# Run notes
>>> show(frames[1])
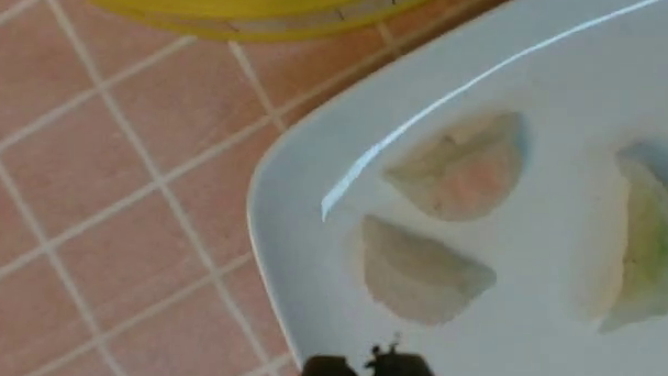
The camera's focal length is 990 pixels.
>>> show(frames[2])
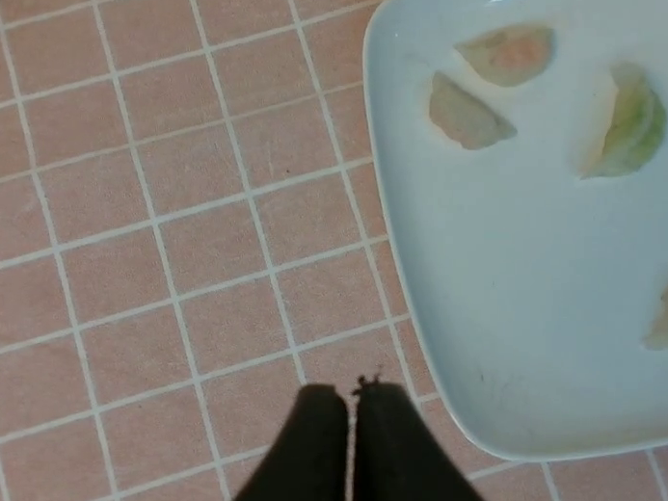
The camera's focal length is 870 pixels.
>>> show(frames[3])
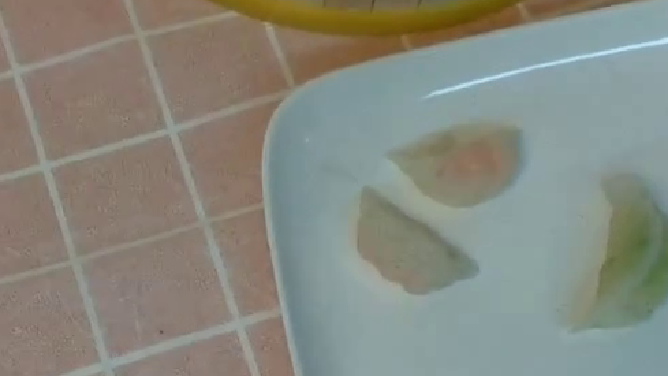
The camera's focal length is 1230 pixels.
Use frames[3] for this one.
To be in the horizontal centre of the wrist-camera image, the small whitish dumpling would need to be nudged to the left.
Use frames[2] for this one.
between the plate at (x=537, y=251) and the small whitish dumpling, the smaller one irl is the small whitish dumpling.
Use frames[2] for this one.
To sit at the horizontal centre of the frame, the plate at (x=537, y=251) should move left.
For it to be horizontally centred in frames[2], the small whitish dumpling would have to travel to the left.
